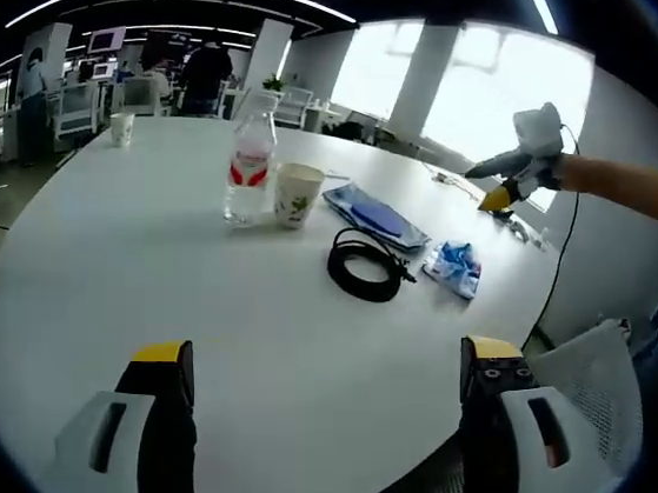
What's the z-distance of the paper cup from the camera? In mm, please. Approximately 335 millimeters.
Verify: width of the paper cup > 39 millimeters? Yes.
